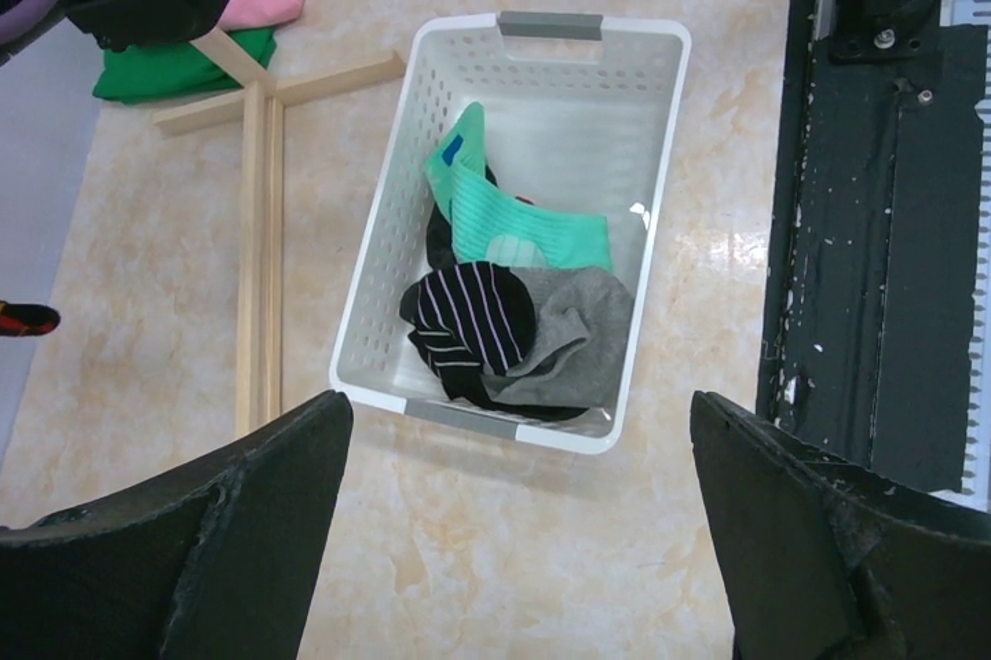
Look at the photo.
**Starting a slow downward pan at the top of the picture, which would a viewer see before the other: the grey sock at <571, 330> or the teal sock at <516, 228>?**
The teal sock.

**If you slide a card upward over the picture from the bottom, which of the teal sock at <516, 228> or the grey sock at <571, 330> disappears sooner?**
The grey sock.

